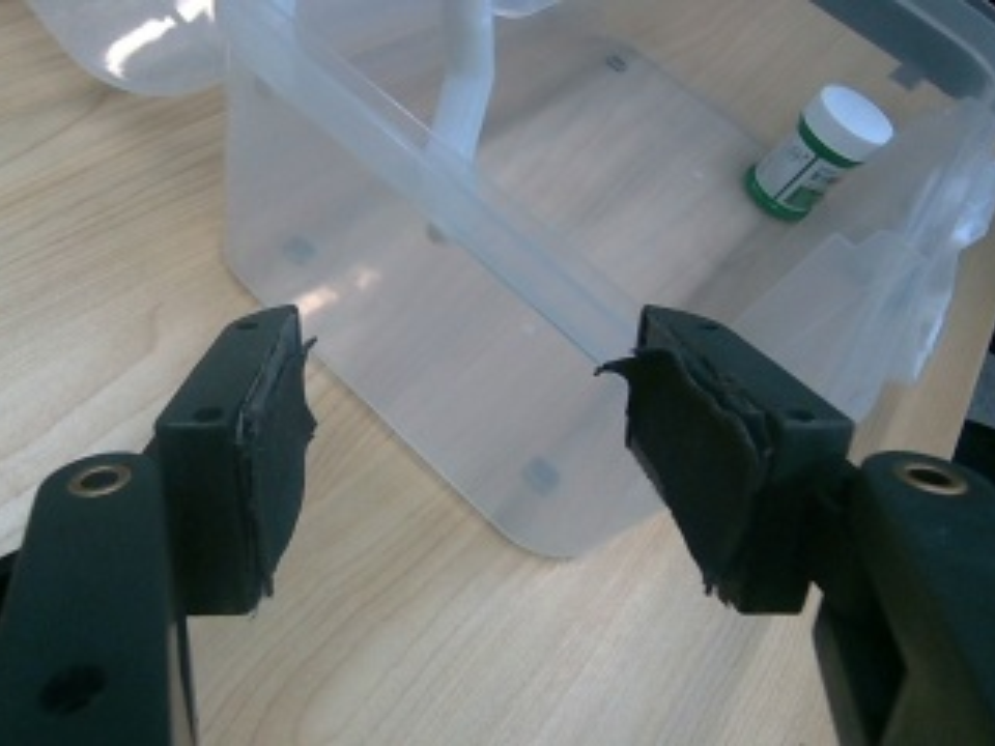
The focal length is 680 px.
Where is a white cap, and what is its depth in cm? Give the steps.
Position in the image: (847, 119)
Edge pixels: (819, 94), (872, 147)
Size in pixels = sqrt((872 - 819)^2 + (147 - 94)^2) = 75 px
Real size: about 3.5 cm
Distance from the camera = focal length * real size / size in pixels = 680 * 3.5 / 75 = 31.7 cm
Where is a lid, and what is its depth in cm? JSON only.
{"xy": [147, 45], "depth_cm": 27.1}
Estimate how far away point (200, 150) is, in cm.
26.7
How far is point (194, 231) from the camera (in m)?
0.25
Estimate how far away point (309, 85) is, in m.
0.15
